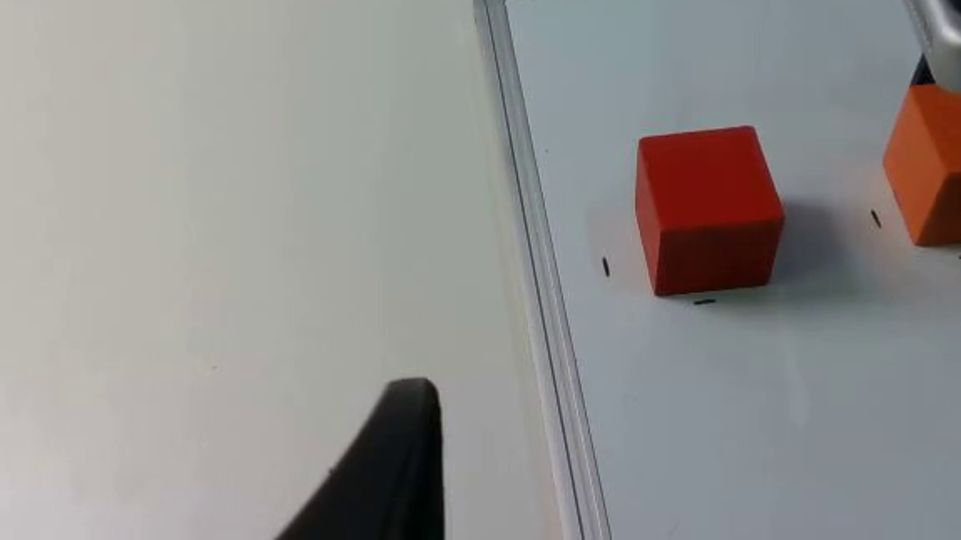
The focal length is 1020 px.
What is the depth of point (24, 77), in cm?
56.6
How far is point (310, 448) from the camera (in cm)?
41.2
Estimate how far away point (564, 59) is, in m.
0.546
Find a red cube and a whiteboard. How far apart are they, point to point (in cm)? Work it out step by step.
Red cube: at (709, 206), depth ≈ 40.7 cm
Whiteboard: at (833, 402), depth ≈ 40.7 cm
Difference across the image ≈ 9.1 cm
Depth difference = 40.7 - 40.7 = 0.0 cm
Straight-line distance = √(difference across the image² + depth difference²) = √(9.1² + 0.0²) = 9.1 cm
